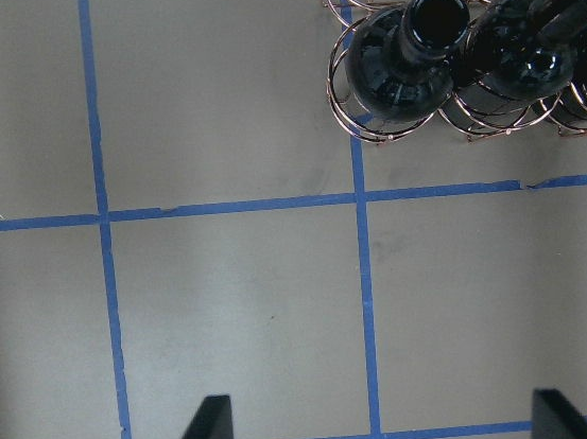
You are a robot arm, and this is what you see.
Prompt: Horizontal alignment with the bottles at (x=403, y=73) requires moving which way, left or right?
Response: right

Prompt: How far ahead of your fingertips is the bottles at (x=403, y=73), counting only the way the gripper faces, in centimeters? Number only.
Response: 13

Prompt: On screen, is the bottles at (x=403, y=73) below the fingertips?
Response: no

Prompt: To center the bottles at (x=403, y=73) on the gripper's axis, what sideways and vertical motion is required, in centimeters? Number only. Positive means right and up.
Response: (2, 13)

